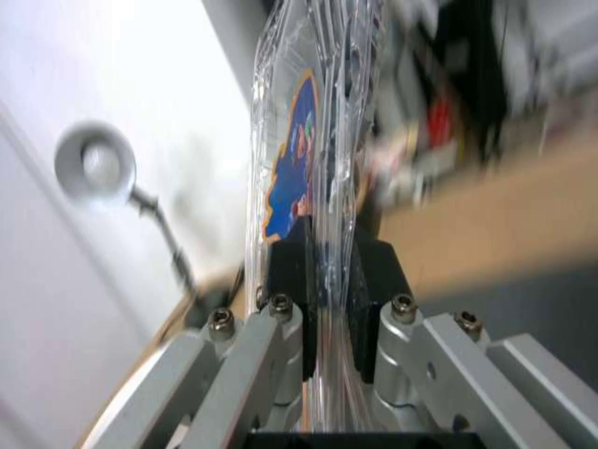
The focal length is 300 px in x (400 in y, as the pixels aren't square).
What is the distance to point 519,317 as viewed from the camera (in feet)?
1.243

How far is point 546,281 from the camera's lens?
39.8 centimetres

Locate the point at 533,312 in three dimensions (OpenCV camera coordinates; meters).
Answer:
(0.292, 0.079, 0.375)

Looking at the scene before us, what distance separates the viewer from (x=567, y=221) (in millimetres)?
453

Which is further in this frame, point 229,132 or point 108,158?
point 229,132

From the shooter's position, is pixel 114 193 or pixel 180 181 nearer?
pixel 114 193

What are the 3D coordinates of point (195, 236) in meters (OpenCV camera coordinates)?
(-0.322, 0.022, 0.931)

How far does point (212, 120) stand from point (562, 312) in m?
0.711

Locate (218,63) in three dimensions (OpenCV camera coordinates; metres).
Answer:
(-0.184, -0.277, 0.679)

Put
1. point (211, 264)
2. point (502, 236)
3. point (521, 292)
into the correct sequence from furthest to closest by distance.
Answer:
point (211, 264) > point (502, 236) > point (521, 292)

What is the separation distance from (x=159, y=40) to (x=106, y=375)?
99.6 cm

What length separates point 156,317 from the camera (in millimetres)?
1189

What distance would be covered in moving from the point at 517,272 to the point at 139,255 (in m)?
1.088

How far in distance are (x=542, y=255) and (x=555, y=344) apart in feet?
0.432

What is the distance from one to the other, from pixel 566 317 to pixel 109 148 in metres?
0.728

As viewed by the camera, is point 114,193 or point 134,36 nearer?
point 114,193

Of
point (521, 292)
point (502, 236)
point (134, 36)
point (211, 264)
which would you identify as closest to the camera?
point (521, 292)

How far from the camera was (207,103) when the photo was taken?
729mm

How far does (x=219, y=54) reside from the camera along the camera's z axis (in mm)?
673

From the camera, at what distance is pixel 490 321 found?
1.305 ft

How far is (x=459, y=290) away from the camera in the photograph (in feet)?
1.529

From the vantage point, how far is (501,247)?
48.4cm

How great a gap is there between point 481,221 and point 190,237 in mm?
781
